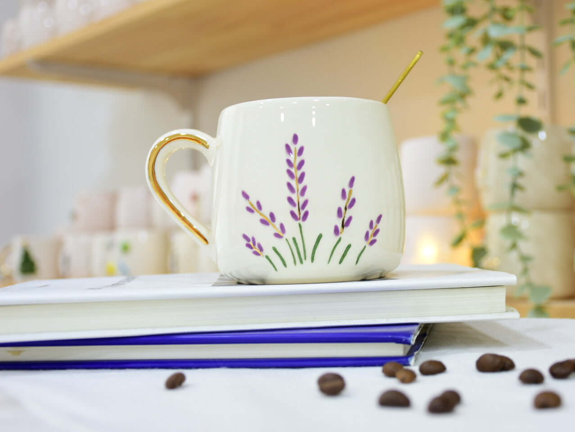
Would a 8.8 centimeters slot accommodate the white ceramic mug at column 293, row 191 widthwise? no
